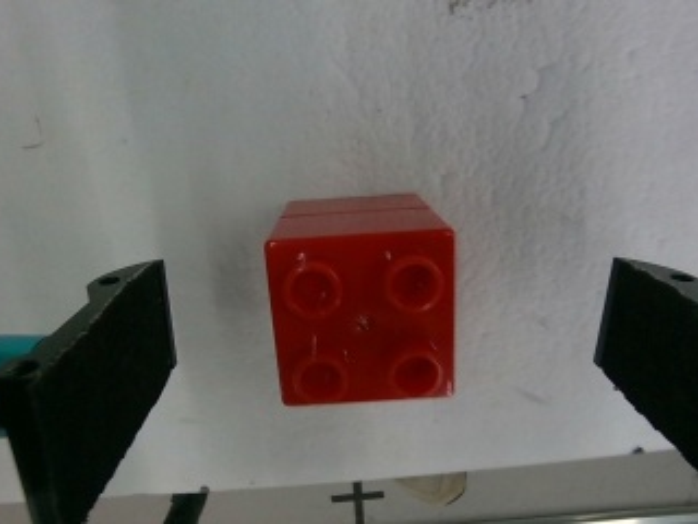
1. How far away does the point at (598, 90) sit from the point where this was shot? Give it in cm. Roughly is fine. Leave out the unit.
11
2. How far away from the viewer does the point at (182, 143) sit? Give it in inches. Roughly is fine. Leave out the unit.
4
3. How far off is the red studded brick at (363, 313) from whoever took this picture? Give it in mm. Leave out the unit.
81
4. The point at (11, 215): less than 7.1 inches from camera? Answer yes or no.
yes
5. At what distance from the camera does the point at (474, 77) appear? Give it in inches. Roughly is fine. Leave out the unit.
4
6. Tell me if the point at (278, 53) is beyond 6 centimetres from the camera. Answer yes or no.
yes
